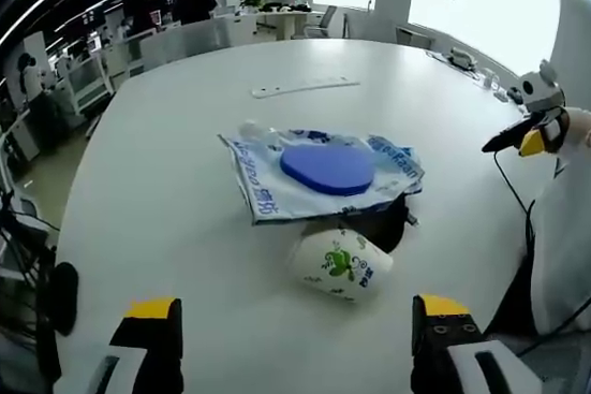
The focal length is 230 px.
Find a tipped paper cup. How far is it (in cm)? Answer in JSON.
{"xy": [340, 263], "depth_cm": 17.9}
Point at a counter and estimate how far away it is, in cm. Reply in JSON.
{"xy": [162, 160], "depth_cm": 33.2}
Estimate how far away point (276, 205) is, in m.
0.173
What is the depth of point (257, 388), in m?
0.151
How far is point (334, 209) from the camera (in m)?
0.187
